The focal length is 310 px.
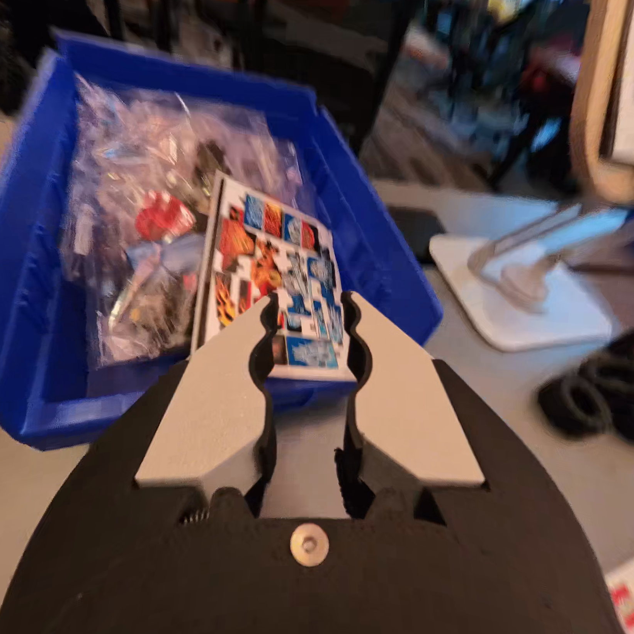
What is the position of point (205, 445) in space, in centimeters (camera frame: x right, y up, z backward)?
(-2.5, -2.9, -6.7)

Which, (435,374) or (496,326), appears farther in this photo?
(496,326)

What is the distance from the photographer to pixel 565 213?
290 millimetres

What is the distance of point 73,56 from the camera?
0.814 feet

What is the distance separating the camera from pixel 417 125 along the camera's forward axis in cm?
281.9

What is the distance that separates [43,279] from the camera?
16.0 centimetres

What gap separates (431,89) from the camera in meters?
3.50

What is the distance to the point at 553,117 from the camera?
7.419 ft

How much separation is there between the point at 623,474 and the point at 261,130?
0.45m

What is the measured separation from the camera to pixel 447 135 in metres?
2.87

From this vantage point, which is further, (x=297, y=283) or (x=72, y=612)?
(x=297, y=283)

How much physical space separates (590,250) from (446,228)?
171 millimetres

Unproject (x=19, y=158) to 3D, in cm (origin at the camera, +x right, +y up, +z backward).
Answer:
(-15.0, 7.9, -15.8)

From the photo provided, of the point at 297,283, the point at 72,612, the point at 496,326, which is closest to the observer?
the point at 72,612

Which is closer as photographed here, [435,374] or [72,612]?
[72,612]

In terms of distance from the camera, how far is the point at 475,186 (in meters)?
2.39

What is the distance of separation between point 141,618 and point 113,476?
0.03 m

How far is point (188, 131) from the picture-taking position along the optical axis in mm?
265

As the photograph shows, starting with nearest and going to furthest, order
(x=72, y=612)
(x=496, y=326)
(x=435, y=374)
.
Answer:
(x=72, y=612) → (x=435, y=374) → (x=496, y=326)

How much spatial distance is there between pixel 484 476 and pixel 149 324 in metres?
0.17

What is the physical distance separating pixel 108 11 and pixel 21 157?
1701 millimetres

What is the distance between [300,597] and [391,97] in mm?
3769

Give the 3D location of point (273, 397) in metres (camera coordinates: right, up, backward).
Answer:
(-0.025, -0.047, -0.178)
